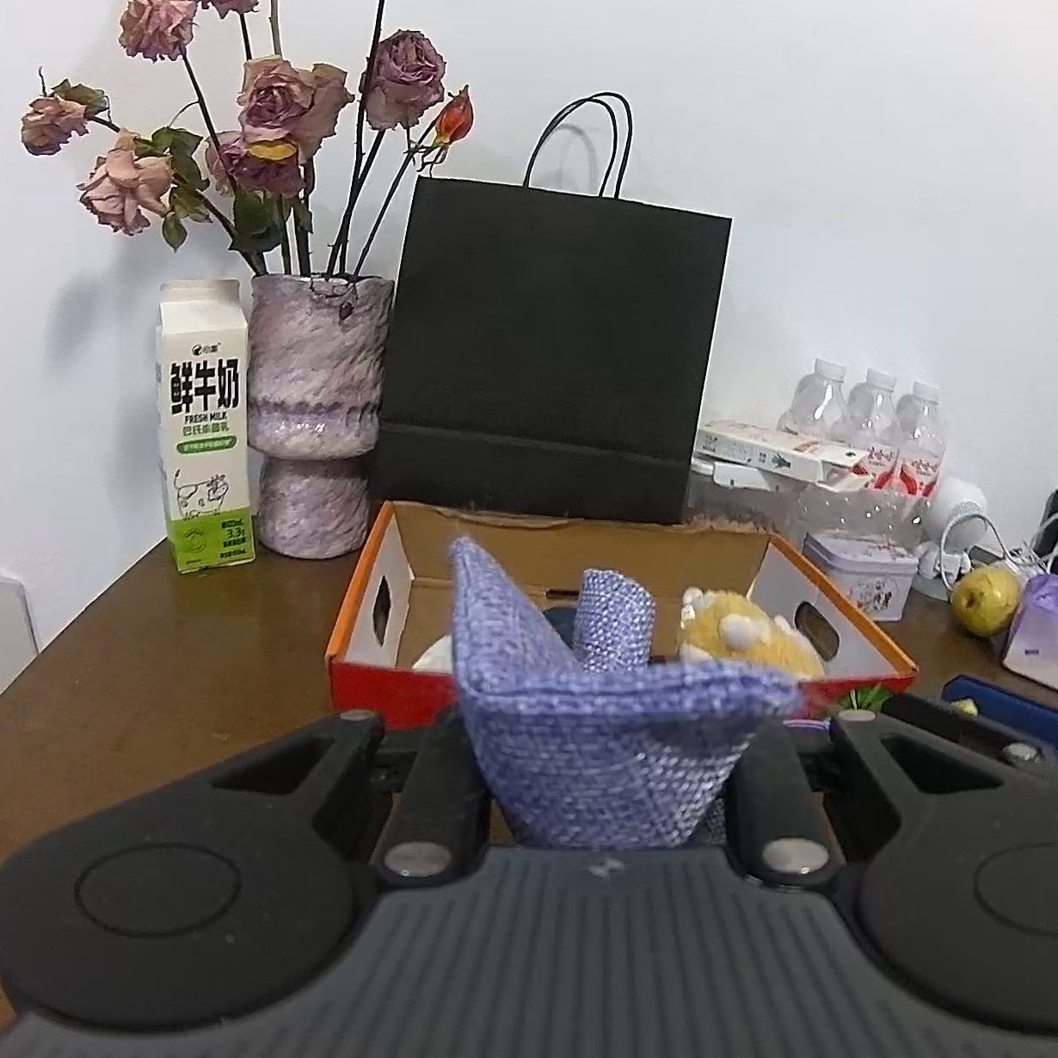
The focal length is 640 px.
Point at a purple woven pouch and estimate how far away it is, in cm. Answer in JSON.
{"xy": [618, 757], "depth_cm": 6.9}
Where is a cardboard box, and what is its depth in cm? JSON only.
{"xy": [375, 644], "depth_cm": 36.2}
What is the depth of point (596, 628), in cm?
15.0
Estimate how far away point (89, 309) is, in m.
0.52
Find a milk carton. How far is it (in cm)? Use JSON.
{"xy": [203, 334], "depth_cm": 40.9}
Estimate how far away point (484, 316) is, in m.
0.48
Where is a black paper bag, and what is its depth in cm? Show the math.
Location: (551, 322)
Endpoints: (528, 513), (571, 194)
Size in the image = sqrt((571 - 528)^2 + (513 - 194)^2) = 322 px
Actual size: about 26.3 cm
Distance = focal length * actual size / size in the image = 640 * 26.3 / 322 = 52.3 cm
